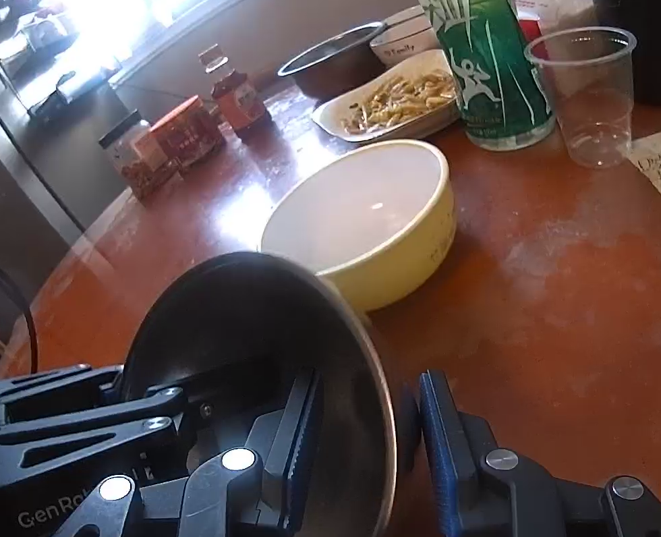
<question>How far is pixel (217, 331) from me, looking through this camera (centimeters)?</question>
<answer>15.9</answer>
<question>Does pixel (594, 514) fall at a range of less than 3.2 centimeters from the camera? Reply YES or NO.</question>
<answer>NO</answer>
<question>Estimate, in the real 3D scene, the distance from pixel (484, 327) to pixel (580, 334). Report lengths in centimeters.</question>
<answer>4.4</answer>
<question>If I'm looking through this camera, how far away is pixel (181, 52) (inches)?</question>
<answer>50.9</answer>
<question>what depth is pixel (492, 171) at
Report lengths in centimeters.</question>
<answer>25.4</answer>
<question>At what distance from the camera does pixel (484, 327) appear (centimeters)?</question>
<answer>17.7</answer>
